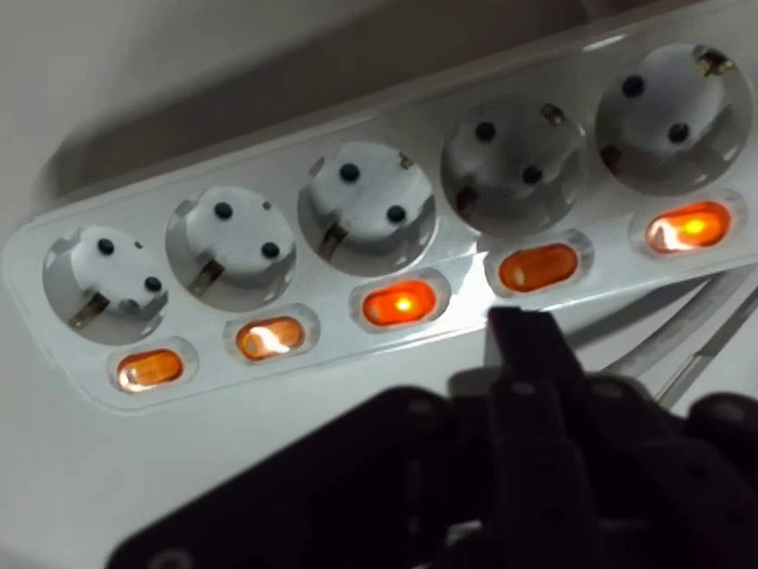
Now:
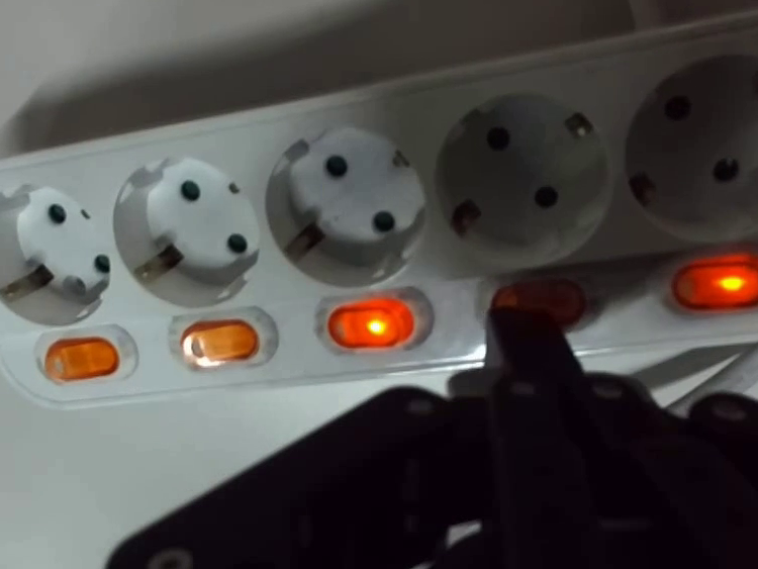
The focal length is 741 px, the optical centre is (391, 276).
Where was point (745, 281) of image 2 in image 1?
[705, 224]
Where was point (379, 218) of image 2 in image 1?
[391, 212]
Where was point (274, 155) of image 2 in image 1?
[300, 174]
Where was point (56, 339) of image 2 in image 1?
[124, 355]
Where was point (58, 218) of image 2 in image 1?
[107, 251]
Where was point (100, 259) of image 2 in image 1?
[150, 280]
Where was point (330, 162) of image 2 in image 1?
[344, 169]
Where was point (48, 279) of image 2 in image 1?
[104, 305]
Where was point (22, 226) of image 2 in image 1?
[76, 262]
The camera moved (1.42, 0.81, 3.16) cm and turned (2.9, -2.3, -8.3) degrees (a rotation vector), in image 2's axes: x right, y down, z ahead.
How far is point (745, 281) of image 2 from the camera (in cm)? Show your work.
Same point in image 1: (705, 224)
Lens distortion: small
Corrected for the turn = (705, 224) rotated by (-2.9, 2.3, 8.3) degrees = (742, 310)
Disparity in y = 310 − 281 = 29 px
Pixels from centre = 310 − 276 = 34 px
Depth = (focal length × move down − pixels from centre × move ahead) ÷ disparity = (741 × 0.81 − 34 × 3.16) ÷ 29 = (600.21 − 107.44) ÷ 29 = 492.77 ÷ 29 = 17.0 cm
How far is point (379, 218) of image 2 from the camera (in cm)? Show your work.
Same point in image 1: (391, 212)
Lens distortion: small
Corrected for the turn = (391, 212) rotated by (-2.9, 2.3, 8.3) degrees = (427, 252)
Disparity in x = 427 − 379 = 48 px
Pixels from centre = 427 − 391 = 36 px
Depth = (focal length × move right − pixels from centre × move ahead) ÷ disparity = (741 × 1.42 − 36 × 3.16) ÷ 48 = (1052.22 − 113.76) ÷ 48 = 938.46 ÷ 48 = 19.6 cm
